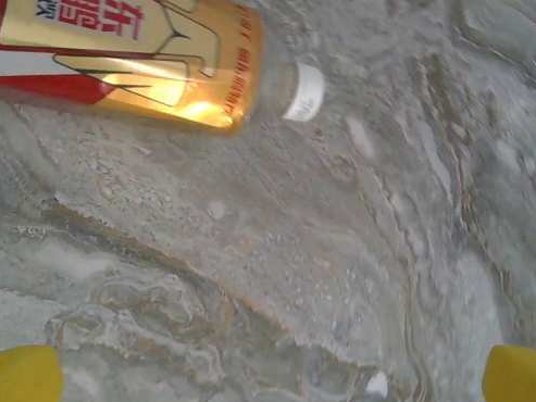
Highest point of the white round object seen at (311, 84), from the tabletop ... 4.8 cm
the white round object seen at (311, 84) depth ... 21.9 cm
